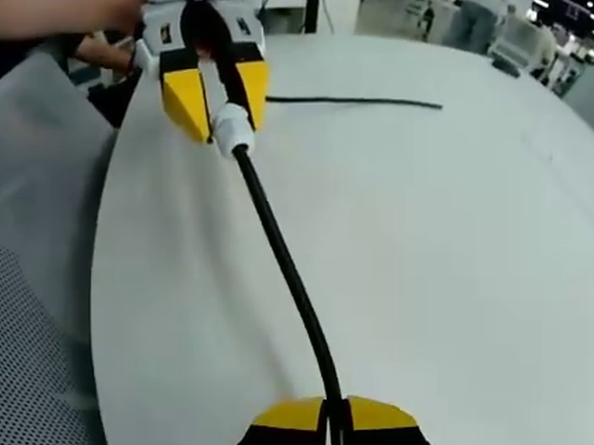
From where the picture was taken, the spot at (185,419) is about 12.6 centimetres away.
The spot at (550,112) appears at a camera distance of 50.1 centimetres.
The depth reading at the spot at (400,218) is 22.3 centimetres.
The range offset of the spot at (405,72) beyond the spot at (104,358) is 31.0 centimetres.
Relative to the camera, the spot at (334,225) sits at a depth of 21.7 centimetres.
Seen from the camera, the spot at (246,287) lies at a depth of 18.2 centimetres.
